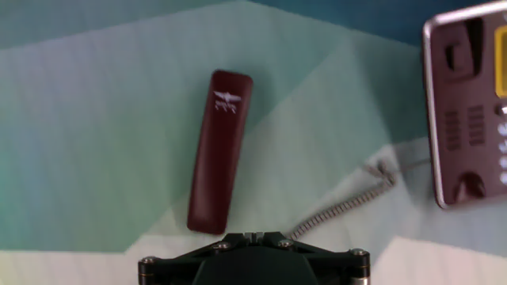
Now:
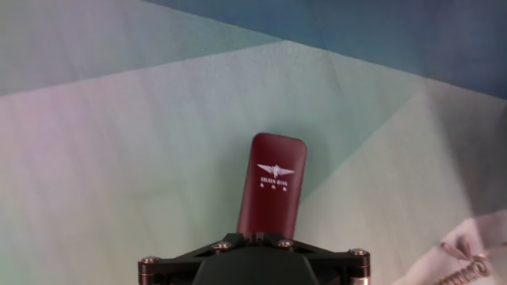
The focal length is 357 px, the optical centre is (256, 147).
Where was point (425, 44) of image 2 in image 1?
[350, 3]
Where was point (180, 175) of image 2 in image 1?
[160, 104]
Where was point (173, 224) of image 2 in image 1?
[154, 141]
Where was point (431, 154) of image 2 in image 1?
[356, 92]
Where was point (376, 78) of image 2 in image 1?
[311, 31]
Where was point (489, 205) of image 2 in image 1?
[405, 135]
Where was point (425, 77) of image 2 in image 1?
[350, 29]
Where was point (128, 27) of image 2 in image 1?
out of view
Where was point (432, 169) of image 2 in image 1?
[356, 104]
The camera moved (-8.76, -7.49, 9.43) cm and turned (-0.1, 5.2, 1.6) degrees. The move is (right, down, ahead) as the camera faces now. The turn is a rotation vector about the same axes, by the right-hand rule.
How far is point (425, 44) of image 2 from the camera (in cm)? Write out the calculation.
Same point in image 1: (350, 3)
Lens distortion: small
Without the rotation = (350, 3) rotated by (0.1, -5.2, -1.6) degrees = (312, 3)
Shift in x = 312 − 425 = -113 px
Pixels from centre = 312 − 256 = 56 px
Depth = (focal length × move right − pixels from centre × move ahead) ÷ shift = (357 × (-8.76) − 56 × 9.43) ÷ (-113) = (-3127.32 − 528.08) ÷ (-113) = -3655.4 ÷ (-113) = 32.3 cm
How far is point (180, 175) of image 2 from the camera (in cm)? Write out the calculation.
Same point in image 1: (160, 104)
Lens distortion: small
Without the rotation = (160, 104) rotated by (0.1, -5.2, -1.6) degrees = (123, 105)
Shift in y = 105 − 175 = -70 px
Pixels from centre = 105 − 147 = -42 px
Depth = (focal length × move down − pixels from centre × move ahead) ÷ shift = (357 × (-7.49) − (-42) × 9.43) ÷ (-70) = (-2673.93 − (-396.06)) ÷ (-70) = -2277.87 ÷ (-70) = 32.5 cm
